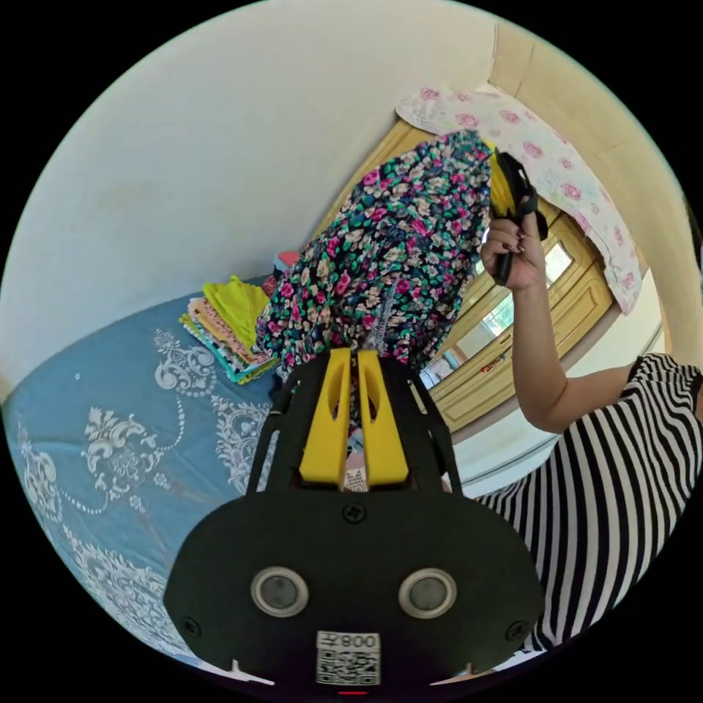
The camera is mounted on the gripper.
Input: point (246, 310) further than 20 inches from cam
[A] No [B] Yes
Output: B
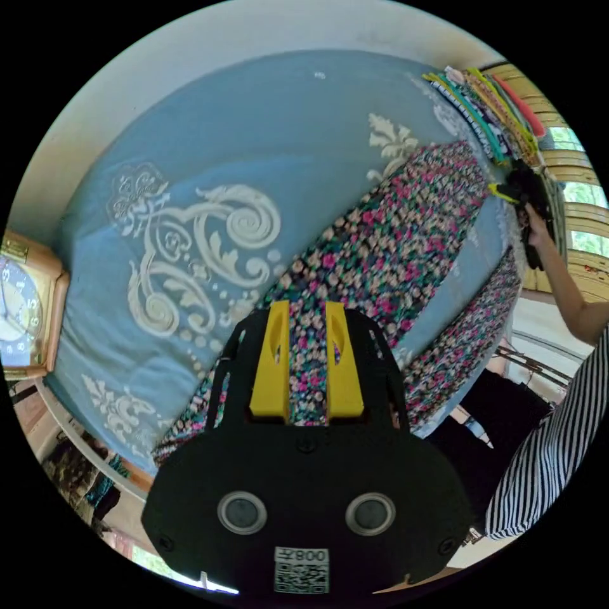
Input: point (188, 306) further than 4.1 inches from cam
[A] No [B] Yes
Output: B
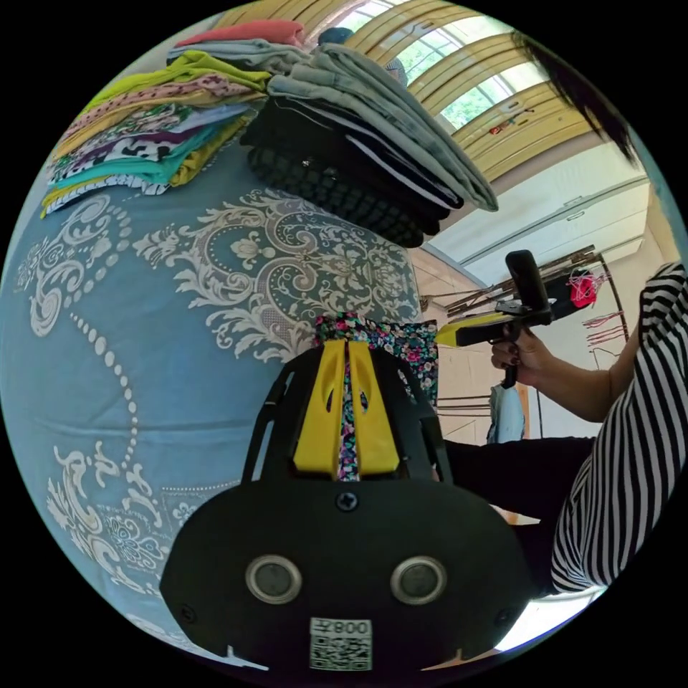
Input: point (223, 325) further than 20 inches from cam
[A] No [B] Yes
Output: A
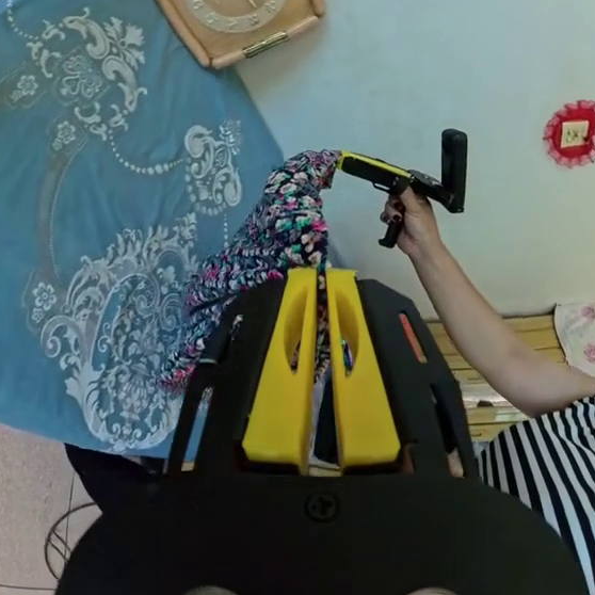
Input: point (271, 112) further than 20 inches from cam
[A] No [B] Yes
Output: B
